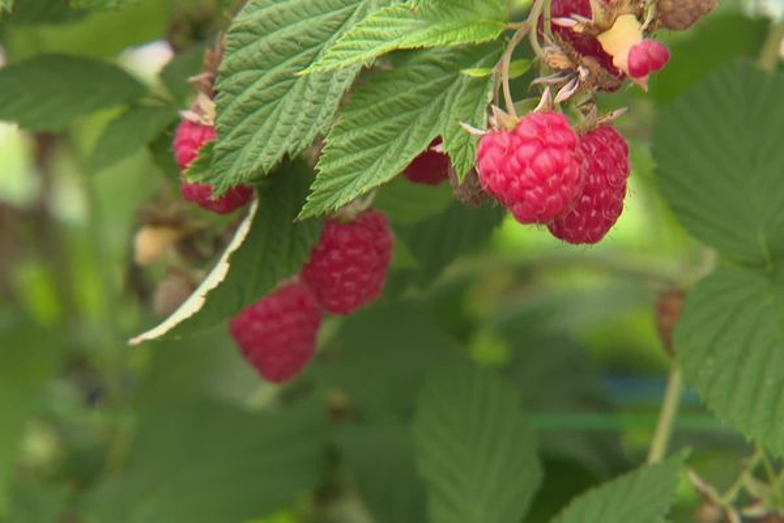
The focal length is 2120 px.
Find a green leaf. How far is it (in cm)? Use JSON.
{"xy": [403, 122], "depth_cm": 41.8}
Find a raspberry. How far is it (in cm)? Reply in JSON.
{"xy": [597, 188], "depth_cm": 41.3}
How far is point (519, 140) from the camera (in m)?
0.40
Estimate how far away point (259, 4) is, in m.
0.43
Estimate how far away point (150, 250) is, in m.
0.51
